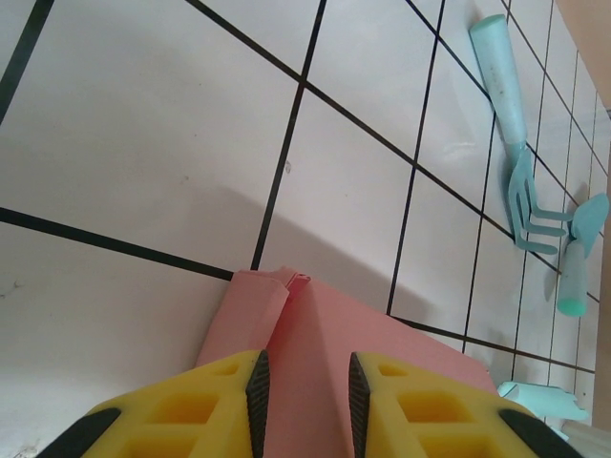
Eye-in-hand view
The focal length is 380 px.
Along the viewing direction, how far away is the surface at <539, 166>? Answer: 39.6 centimeters
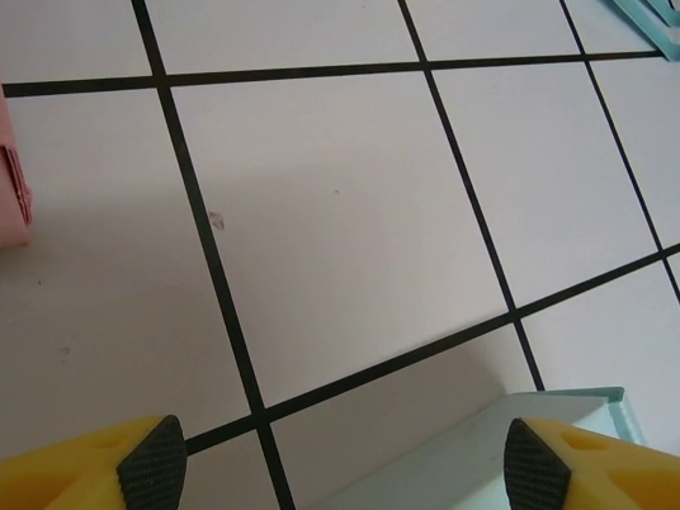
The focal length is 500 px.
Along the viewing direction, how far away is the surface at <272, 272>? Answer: 14.6 centimeters
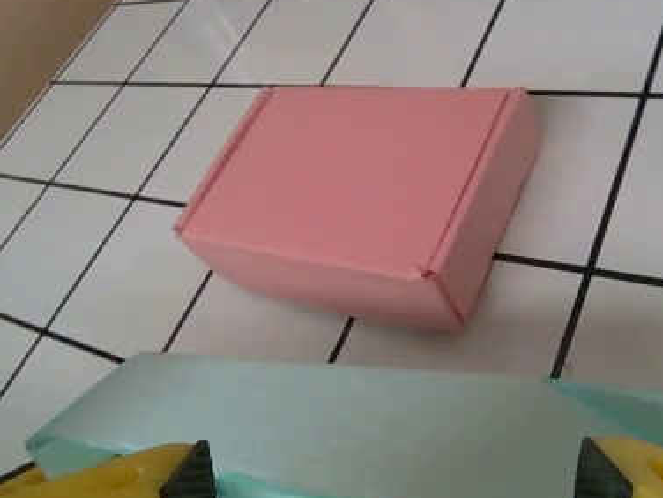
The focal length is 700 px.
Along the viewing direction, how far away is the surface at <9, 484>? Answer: 22.2 centimeters
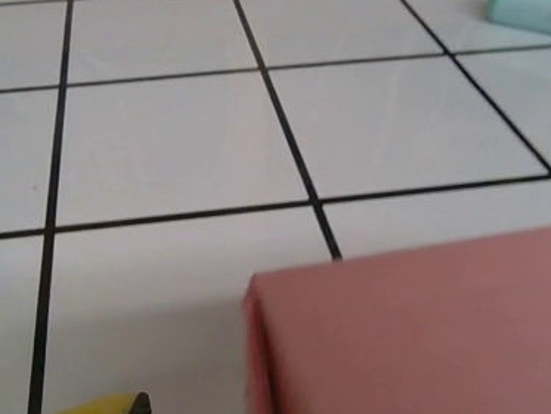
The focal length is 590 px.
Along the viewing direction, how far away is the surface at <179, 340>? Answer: 17.7 centimeters
